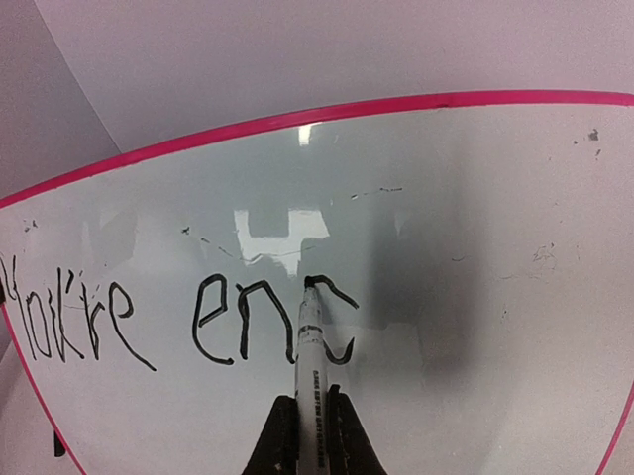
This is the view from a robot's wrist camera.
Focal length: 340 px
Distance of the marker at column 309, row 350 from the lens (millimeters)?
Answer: 102
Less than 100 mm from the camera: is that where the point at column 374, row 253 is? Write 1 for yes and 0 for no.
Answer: 0
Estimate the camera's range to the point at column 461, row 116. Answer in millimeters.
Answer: 113
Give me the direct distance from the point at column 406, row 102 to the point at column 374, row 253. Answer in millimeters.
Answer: 59
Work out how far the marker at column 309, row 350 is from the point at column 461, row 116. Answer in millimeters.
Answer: 99
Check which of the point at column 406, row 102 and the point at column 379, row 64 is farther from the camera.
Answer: point at column 379, row 64
